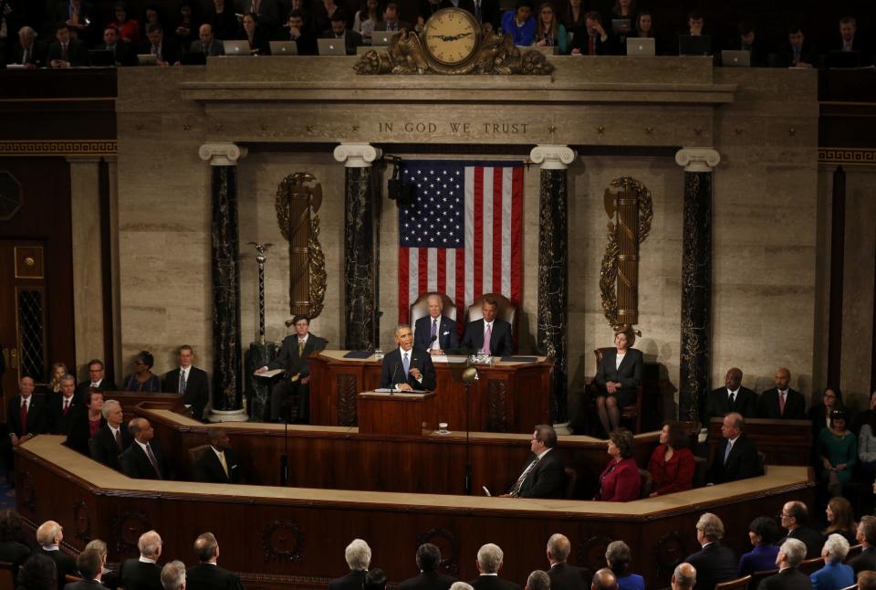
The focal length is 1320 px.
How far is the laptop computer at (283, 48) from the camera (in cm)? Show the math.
Endpoints: (269, 48), (297, 48)
True size: about 34.1 cm
Apparent size = 297 - 269 = 28 px
Depth = focal length * true size / apparent size = 1320 * 34.1 / 28 = 1607.6 cm
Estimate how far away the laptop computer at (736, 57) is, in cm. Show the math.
Endpoints: (720, 58), (751, 58)
True size: about 36.4 cm
Apparent size = 751 - 720 = 31 px
Depth = focal length * true size / apparent size = 1320 * 36.4 / 31 = 1549.9 cm
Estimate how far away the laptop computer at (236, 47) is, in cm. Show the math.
Endpoints: (222, 47), (250, 47)
True size: about 34.5 cm
Apparent size = 250 - 222 = 28 px
Depth = focal length * true size / apparent size = 1320 * 34.5 / 28 = 1626.4 cm
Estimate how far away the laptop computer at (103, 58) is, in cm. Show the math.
Endpoints: (88, 58), (115, 57)
True size: about 35.7 cm
Apparent size = sqrt((115 - 88)^2 + (58 - 57)^2) = 27 px
Depth = focal length * true size / apparent size = 1320 * 35.7 / 27 = 1745.3 cm
